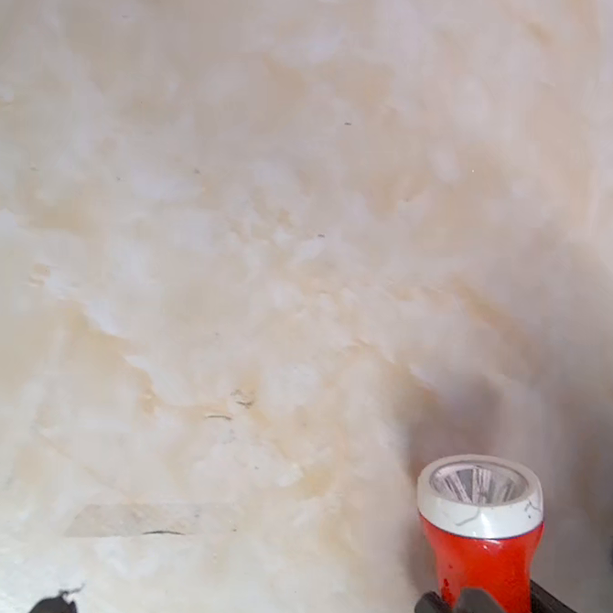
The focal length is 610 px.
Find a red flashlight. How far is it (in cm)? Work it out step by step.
Pixel: (477, 493)
Edges: (424, 530), (536, 546)
Span in pixels = √((536 − 424)² + (546 − 530)²) = 113 px
Real span ≈ 4.2 cm
Distance from the camera = focal length × real span ÷ span in pixels = 610 × 4.2 ÷ 113 = 22.7 cm
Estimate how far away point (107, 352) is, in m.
0.238
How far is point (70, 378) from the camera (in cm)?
23.4
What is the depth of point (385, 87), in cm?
27.5
